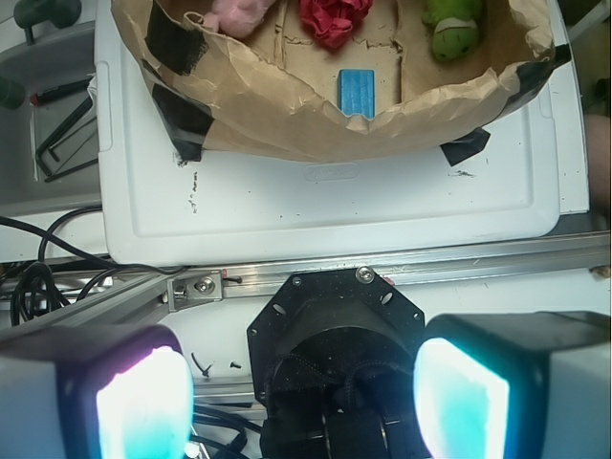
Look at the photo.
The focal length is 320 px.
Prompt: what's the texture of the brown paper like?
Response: crinkled and wrinkly

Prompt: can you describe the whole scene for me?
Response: an open brown paper container with black tape on it sits on a white plastic lid or bin, with a few colorful things inside. below it are metal rails, a black mount and two glowing gripper fingers. black cables and a gray bin with tools are off to the left.

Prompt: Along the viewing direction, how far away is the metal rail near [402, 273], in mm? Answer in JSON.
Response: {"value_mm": 287}

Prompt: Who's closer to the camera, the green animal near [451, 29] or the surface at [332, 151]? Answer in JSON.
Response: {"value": "surface at [332, 151]"}

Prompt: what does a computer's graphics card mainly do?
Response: renders images for the display

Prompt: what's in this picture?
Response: a robot's wrist camera view of a workspace, with a brown paper container holding a few small items on top of a white plastic surface.

